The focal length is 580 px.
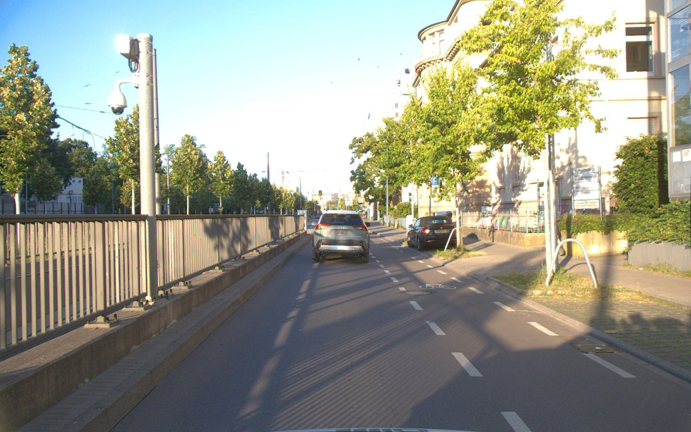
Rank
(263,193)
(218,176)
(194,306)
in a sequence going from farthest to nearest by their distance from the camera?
(263,193)
(218,176)
(194,306)

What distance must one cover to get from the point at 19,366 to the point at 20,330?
9.3 inches

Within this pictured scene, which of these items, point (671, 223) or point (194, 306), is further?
point (671, 223)

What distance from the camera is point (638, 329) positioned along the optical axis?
754 cm

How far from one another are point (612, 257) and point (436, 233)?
30.1 ft

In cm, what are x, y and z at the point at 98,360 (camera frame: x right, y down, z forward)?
(-210, 117, 482)

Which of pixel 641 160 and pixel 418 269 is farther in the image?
pixel 641 160

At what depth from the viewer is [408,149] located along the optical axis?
3061 cm

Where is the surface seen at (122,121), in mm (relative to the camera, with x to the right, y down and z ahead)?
(-10485, -3974, 26697)

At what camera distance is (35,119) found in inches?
679

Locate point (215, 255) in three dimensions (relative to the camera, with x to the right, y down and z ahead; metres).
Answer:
(-2.46, 0.74, 10.54)

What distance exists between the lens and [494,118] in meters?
13.4

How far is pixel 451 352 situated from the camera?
6.53 meters

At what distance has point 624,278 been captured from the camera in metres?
12.0

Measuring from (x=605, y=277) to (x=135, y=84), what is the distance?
9.93 m

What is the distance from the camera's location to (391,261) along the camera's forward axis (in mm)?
19262

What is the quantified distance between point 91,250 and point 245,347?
2.16 meters

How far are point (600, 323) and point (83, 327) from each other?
6.59 m

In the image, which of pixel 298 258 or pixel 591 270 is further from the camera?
pixel 298 258

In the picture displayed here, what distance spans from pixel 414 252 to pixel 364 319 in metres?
16.2

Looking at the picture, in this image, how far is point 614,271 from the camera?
13.1 metres

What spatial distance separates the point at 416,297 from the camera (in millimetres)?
10786

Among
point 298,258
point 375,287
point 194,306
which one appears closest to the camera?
point 194,306
